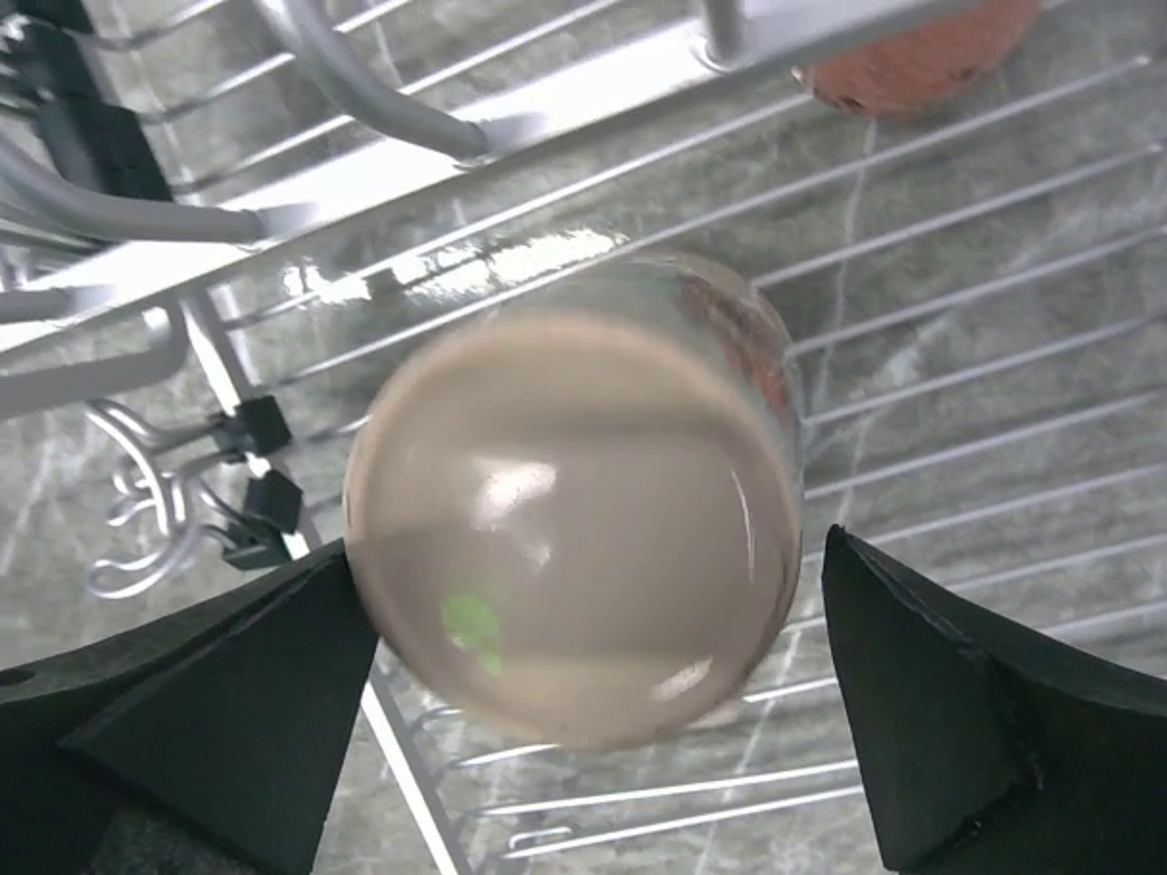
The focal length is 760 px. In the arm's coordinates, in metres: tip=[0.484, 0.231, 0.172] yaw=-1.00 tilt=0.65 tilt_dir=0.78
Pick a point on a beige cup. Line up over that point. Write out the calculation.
Beige cup: pixel (572, 478)
Where the gripper would land: (601, 550)
Error right in the image: about 0.003 m
Error up in the image: about 0.023 m
Image right, in the arm's axes = (cos(yaw), sin(yaw)) = (cos(-1.00), sin(-1.00)) = (0.540, -0.841)
Image up, in the arm's axes = (-sin(yaw), cos(yaw)) = (0.841, 0.540)
Move = error right * image right + error up * image up = 0.003 * (0.540, -0.841) + 0.023 * (0.841, 0.540) = (0.021, 0.010) m
New position = tip + move = (0.484, 0.231) + (0.021, 0.010) = (0.505, 0.241) m
Distance to move = sqrt(0.021^2 + 0.010^2) = 0.023 m
Lined up before the move (within 0.02 m)? 0.023 >= 0.02, so no
